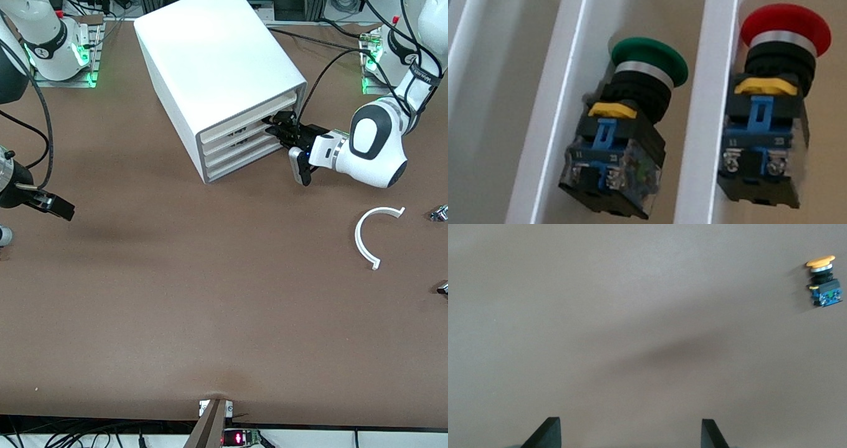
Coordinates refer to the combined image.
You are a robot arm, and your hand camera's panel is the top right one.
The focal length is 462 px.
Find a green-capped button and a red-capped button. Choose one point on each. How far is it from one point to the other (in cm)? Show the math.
Green-capped button: at (635, 126), depth ≈ 19.0 cm
Red-capped button: at (770, 108), depth ≈ 16.5 cm
Gap across the image ≈ 5.1 cm
Depth gap = 19.0 - 16.5 = 2.5 cm
Total distance = √(gap across the image² + depth gap²) = √(5.1² + 2.5²) = 5.7 cm
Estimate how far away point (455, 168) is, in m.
0.210
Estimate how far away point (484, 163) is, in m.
0.222
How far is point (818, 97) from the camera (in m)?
0.285
